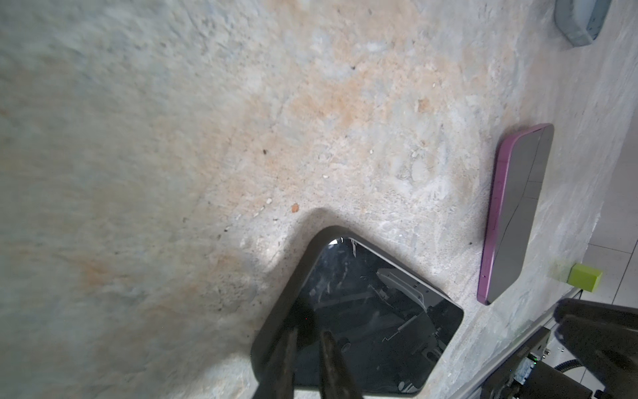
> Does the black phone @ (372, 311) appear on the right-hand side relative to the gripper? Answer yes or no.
yes
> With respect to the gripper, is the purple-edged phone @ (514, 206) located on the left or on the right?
right
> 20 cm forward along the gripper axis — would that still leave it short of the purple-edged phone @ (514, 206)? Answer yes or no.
no
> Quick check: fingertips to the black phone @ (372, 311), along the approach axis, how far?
approximately 2.1 cm
